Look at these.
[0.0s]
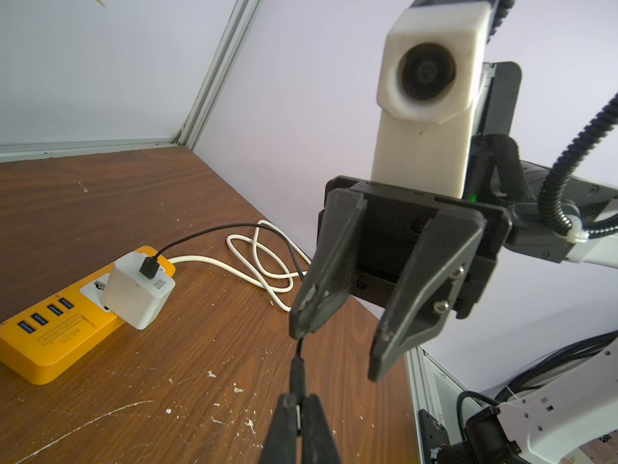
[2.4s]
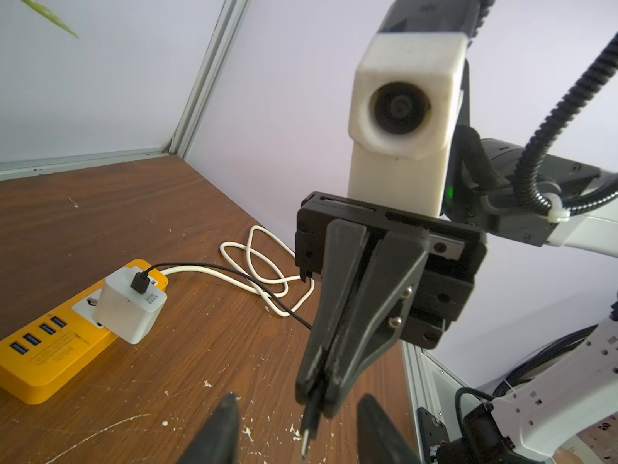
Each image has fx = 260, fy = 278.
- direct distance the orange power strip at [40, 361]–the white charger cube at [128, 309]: 69 millimeters.
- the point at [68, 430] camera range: 192 millimeters.
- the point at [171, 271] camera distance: 360 millimeters.
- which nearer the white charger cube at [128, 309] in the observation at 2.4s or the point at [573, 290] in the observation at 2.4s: The white charger cube at [128, 309] in the observation at 2.4s.
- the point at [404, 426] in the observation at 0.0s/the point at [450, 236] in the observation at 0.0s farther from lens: The point at [404, 426] in the observation at 0.0s.
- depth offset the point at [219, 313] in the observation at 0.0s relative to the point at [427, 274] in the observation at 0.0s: 241 millimeters.
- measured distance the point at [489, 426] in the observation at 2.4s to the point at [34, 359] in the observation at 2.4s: 558 millimeters.
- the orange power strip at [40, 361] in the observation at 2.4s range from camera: 190 millimeters.
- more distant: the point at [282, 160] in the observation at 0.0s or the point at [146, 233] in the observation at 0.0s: The point at [282, 160] in the observation at 0.0s.
